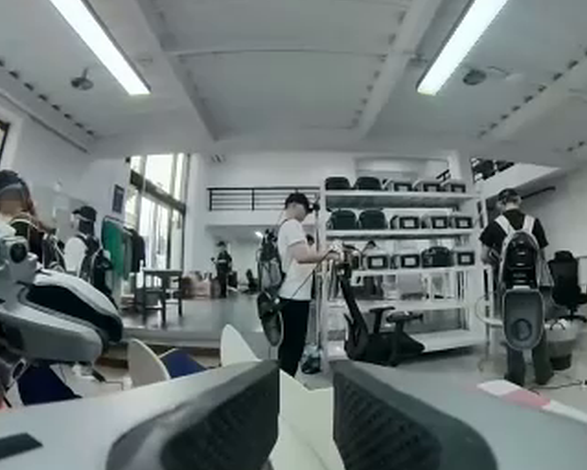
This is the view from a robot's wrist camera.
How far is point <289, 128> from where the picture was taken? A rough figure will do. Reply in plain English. From where the picture was taken, point <289, 128> is about 3.6 meters away.
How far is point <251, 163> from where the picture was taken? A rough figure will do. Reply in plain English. From where the picture was taken, point <251, 163> is about 4.9 meters away.
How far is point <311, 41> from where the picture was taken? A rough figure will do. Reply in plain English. From where the picture was taken, point <311, 41> is about 2.1 meters away.
